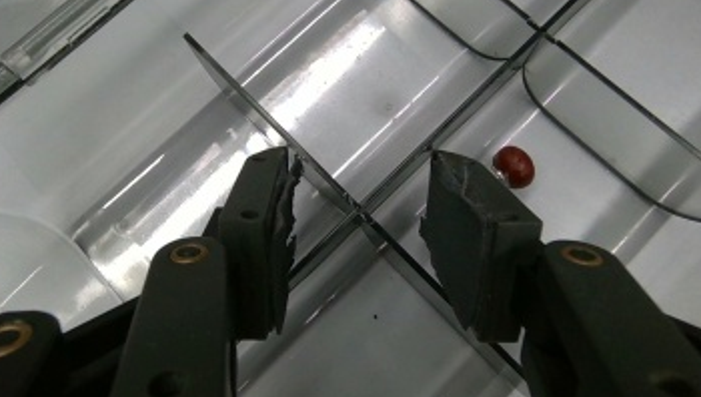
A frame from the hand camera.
[request] How far is the small red bead at pixel (x=511, y=165) from where the picture was taken?
[reply] 0.108m
[request] Tell me if point (x=365, y=95) is beyond 0.06m from the camera.
[reply] Yes
[request] Where along the depth axis is point (x=687, y=159), counting from the camera?
[reply] 0.119m
[request] Is point (x=411, y=127) nearer than 0.2m to the camera or not?
[reply] Yes
[request] i need the depth for point (x=251, y=75)
[reply] 0.125m
[request] I want to know how far point (x=299, y=283) is from the camera.
[reply] 0.112m
